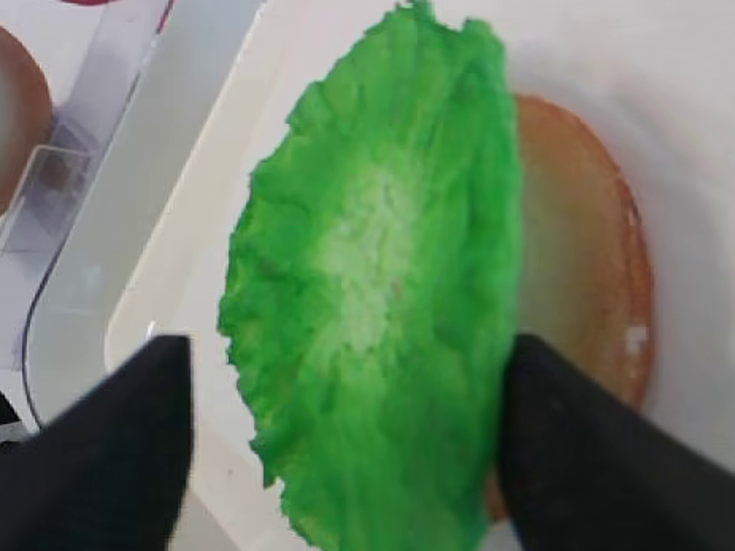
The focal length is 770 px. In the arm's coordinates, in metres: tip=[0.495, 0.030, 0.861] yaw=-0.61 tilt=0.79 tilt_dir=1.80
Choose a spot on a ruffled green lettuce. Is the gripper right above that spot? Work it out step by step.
Ruffled green lettuce: pixel (381, 283)
Going straight down, the gripper lands at: (374, 382)
Gap right in the image ≈ 0.001 m
Gap up in the image ≈ 0.016 m
Image right, in the arm's axes = (cos(yaw), sin(yaw)) = (cos(-0.61), sin(-0.61)) = (0.820, -0.573)
Image up, in the arm's axes = (-sin(yaw), cos(yaw)) = (0.573, 0.820)
Move = gap right × image right + gap up × image up = 0.001 × (0.820, -0.573) + 0.016 × (0.573, 0.820) = (0.010, 0.013) m
Goal = tip + move = (0.495, 0.030) + (0.010, 0.013) = (0.505, 0.043) m
Distance to move = √(0.010² + 0.013²) = 0.016 m
Lined up (within 0.02 m)? 0.016 < 0.02, so yes
